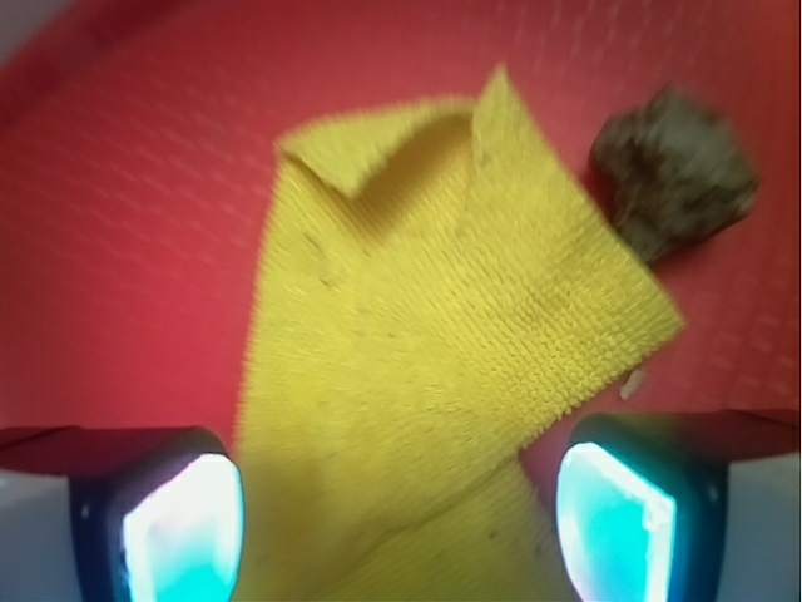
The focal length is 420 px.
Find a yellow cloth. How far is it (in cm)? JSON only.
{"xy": [439, 364], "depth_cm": 10.4}
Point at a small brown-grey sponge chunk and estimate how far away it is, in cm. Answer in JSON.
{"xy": [673, 169], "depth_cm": 8.0}
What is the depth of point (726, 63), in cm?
10.3
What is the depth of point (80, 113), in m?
0.146
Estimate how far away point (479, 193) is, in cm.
10.2
